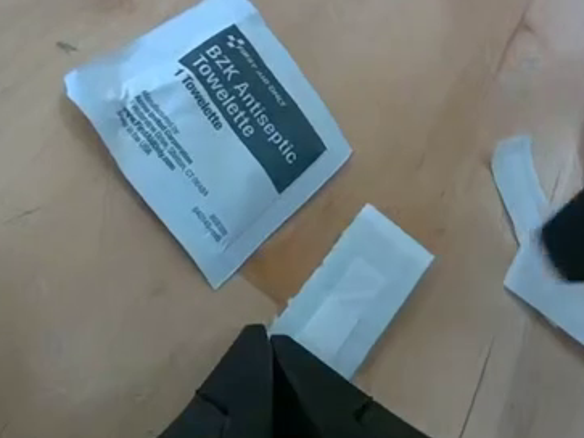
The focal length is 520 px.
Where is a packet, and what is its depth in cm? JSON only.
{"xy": [205, 108], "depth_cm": 12.5}
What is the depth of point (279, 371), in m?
0.088
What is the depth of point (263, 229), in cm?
12.8
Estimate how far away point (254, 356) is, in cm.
9.3
